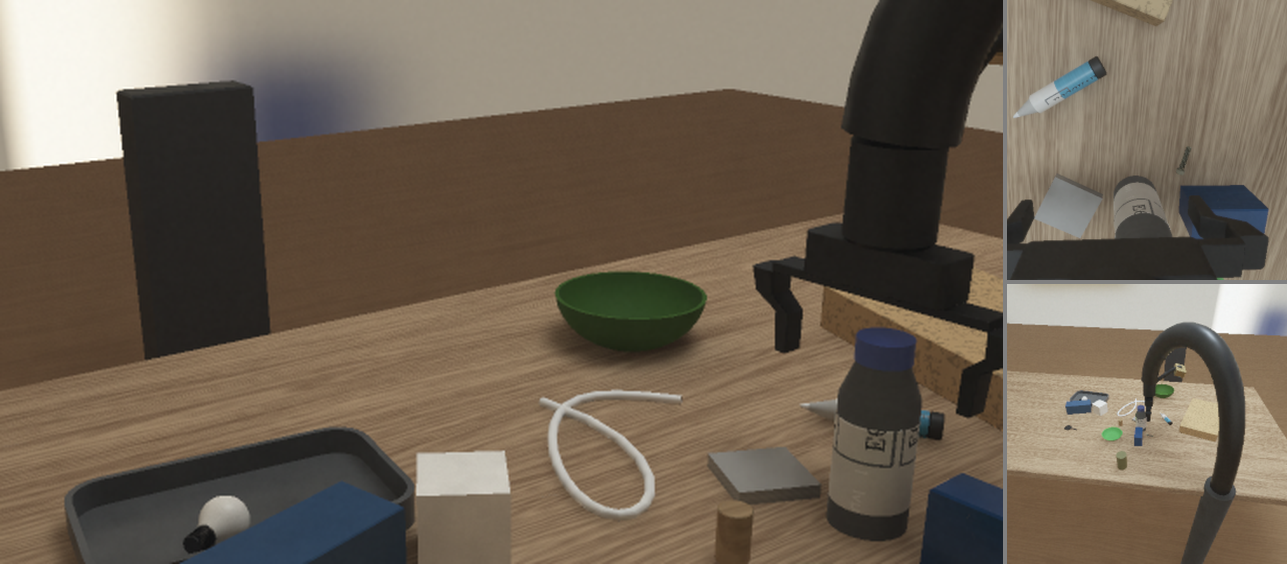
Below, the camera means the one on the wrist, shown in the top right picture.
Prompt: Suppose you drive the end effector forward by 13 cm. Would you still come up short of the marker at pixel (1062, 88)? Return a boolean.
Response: False

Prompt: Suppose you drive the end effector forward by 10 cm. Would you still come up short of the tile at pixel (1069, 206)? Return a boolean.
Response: False

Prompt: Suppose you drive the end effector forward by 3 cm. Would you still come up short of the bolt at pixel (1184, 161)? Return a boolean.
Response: True

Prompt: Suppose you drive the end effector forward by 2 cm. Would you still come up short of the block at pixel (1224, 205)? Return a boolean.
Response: True

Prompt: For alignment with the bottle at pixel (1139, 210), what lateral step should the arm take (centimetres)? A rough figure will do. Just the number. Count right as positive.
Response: 2

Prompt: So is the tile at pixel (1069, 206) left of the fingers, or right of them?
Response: left

